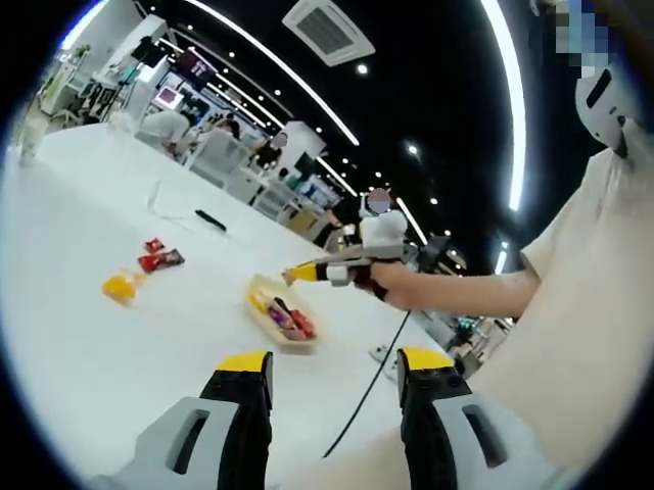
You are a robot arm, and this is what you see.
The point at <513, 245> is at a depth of 10.2 feet.
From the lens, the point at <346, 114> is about 12.3 feet away.
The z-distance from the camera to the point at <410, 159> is 12.4 feet.
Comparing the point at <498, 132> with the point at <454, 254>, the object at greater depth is the point at <454, 254>.
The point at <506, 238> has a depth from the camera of 10.5 feet.
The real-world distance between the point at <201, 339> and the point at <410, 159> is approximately 14.3 feet.
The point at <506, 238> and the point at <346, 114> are 13.1 feet apart.
